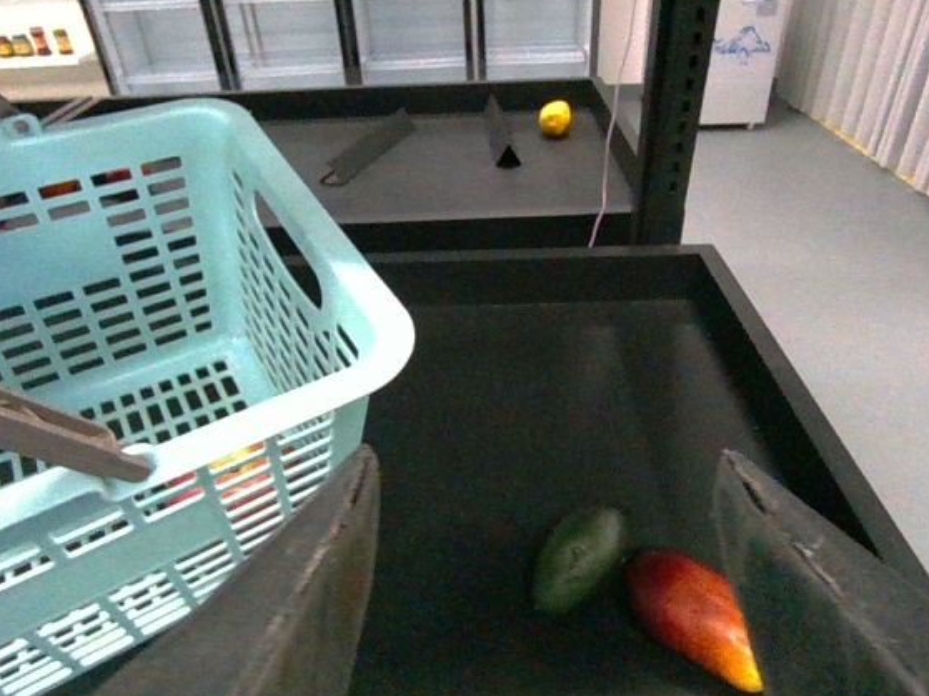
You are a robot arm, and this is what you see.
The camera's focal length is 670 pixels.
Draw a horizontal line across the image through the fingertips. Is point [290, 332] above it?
yes
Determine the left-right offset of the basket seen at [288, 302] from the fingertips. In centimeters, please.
13.1 centimeters to the left
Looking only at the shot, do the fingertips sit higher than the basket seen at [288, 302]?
no
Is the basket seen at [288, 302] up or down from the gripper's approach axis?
down
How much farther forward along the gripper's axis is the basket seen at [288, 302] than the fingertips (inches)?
11.0 inches
